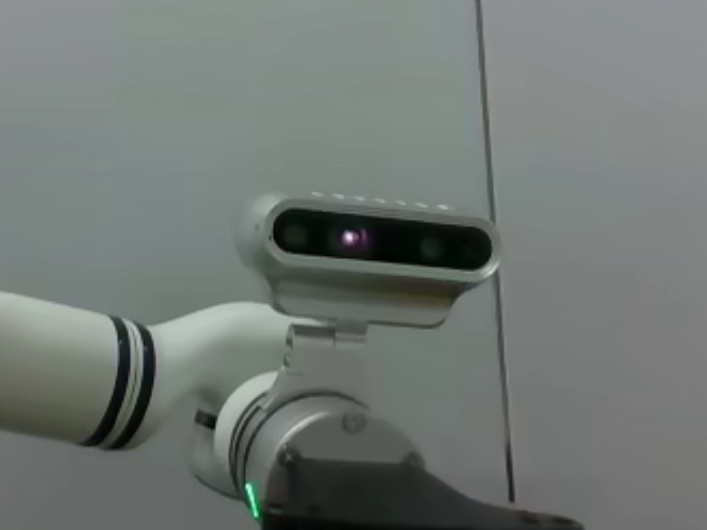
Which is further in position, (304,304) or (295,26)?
(295,26)

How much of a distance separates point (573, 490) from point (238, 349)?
0.335m

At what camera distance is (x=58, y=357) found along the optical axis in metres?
0.553

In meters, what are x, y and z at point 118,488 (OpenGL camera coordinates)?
(-0.152, -0.144, -0.831)

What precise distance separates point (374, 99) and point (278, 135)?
63mm

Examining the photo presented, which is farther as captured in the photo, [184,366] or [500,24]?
[500,24]

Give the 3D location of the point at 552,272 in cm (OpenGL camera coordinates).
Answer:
(12.4, -0.5, -82.3)

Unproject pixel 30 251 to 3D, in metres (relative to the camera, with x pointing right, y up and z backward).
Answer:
(-0.203, 0.009, -0.802)

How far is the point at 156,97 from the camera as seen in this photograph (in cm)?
79.1

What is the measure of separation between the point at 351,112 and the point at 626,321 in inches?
8.62

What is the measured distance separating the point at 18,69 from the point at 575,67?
0.343 metres

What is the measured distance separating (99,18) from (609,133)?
32.3 cm

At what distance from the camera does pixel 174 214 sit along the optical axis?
803mm

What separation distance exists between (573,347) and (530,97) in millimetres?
161

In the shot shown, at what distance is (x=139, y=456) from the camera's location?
0.829m

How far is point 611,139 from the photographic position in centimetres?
81.3

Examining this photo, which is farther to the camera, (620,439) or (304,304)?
(620,439)

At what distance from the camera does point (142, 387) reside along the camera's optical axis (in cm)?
57.5

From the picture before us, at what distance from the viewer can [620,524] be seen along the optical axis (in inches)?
33.60

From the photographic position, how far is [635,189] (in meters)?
0.819

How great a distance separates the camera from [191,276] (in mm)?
811
